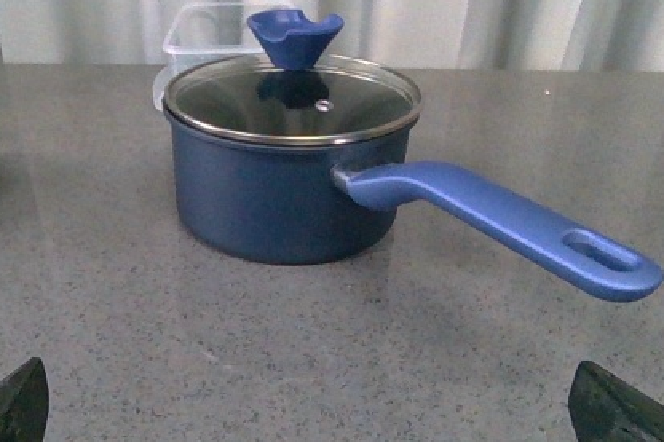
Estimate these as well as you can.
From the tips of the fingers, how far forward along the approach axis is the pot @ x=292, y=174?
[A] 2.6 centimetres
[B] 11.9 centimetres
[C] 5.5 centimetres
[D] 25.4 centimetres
D
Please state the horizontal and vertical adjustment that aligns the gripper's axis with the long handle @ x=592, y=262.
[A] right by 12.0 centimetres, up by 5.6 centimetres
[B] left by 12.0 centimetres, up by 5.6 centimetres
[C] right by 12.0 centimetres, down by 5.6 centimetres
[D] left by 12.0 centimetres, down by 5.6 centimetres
C
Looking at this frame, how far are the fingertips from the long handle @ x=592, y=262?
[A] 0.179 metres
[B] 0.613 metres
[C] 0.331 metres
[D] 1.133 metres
A
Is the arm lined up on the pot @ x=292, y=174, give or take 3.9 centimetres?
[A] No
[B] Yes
A
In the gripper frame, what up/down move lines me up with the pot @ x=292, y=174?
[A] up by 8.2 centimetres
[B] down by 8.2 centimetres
B
